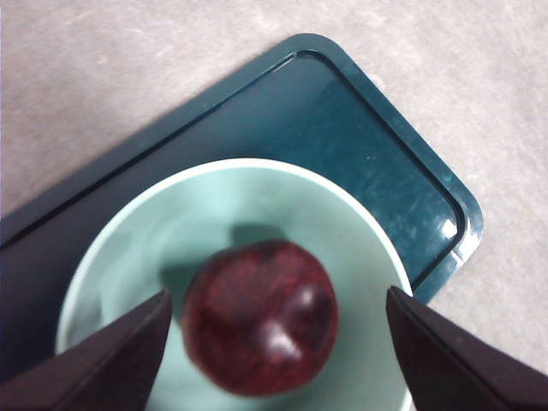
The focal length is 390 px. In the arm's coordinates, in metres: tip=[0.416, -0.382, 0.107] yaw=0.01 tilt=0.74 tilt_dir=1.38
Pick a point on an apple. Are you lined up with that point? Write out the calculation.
Apple: at (259, 317)
Where the gripper would land if lowered vertically: (276, 304)
Offset right in the image ~ -0.005 m
Offset up in the image ~ -0.004 m
Image right, in the arm's axes = (cos(yaw), sin(yaw)) = (cos(0.01), sin(0.01)) = (1.000, 0.010)
Image up, in the arm's axes = (-sin(yaw), cos(yaw)) = (-0.010, 1.000)
Move = offset right * image right + offset up * image up = -0.005 * (1.000, 0.010) + (-0.004) * (-0.010, 1.000) = (-0.005, -0.004) m
Target = tip + move = (0.416, -0.382) + (-0.005, -0.004) = (0.411, -0.386) m
Distance to move = sqrt((-0.005)**2 + (-0.004)**2) = 0.006 m
Lined up (within 0.02 m)? 0.006 < 0.02, so yes
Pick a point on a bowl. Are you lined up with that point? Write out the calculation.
Bowl: at (216, 205)
Where the gripper would land if lowered vertically: (276, 304)
Offset right in the image ~ -0.023 m
Offset up in the image ~ 0.044 m
Image right, in the arm's axes = (cos(yaw), sin(yaw)) = (cos(0.01), sin(0.01)) = (1.000, 0.010)
Image up, in the arm's axes = (-sin(yaw), cos(yaw)) = (-0.010, 1.000)
Move = offset right * image right + offset up * image up = -0.023 * (1.000, 0.010) + 0.044 * (-0.010, 1.000) = (-0.023, 0.044) m
Target = tip + move = (0.416, -0.382) + (-0.023, 0.044) = (0.393, -0.338) m
Distance to move = sqrt((-0.023)**2 + 0.044**2) = 0.050 m
Lined up (within 0.02 m)? 0.050 >= 0.02, so no
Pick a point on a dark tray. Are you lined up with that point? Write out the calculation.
Dark tray: at (301, 106)
Where the gripper would land if lowered vertically: (276, 304)
Offset right in the image ~ 0.023 m
Offset up in the image ~ 0.118 m
Image right, in the arm's axes = (cos(yaw), sin(yaw)) = (cos(0.01), sin(0.01)) = (1.000, 0.010)
Image up, in the arm's axes = (-sin(yaw), cos(yaw)) = (-0.010, 1.000)
Move = offset right * image right + offset up * image up = 0.023 * (1.000, 0.010) + 0.118 * (-0.010, 1.000) = (0.022, 0.118) m
Target = tip + move = (0.416, -0.382) + (0.022, 0.118) = (0.438, -0.264) m
Distance to move = sqrt(0.022**2 + 0.118**2) = 0.120 m
Lined up (within 0.02 m)? 0.120 >= 0.02, so no
